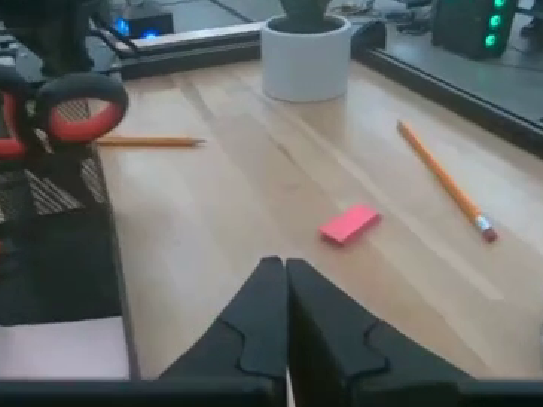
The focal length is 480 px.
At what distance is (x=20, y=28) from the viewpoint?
1.212 feet

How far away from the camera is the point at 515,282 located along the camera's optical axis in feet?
0.97

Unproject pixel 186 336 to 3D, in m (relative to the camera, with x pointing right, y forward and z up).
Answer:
(-0.046, 0.261, -0.073)

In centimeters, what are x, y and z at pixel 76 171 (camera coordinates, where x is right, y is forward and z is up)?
(-9.8, 23.7, 1.6)

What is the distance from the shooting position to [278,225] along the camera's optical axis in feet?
1.14

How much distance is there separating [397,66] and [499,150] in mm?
195

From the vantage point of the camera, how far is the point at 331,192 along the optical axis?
38.3cm

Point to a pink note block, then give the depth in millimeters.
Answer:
(51, 349), 237 millimeters

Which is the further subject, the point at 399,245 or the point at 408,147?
the point at 408,147

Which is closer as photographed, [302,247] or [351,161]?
[302,247]

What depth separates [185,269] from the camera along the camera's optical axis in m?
0.31

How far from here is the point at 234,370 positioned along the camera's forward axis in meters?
0.06

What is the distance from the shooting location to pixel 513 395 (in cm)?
3.7

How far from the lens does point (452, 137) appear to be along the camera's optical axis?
460mm

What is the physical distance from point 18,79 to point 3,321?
0.14 meters

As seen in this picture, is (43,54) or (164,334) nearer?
(164,334)

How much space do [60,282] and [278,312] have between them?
21.0 centimetres

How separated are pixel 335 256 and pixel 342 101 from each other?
0.868 ft
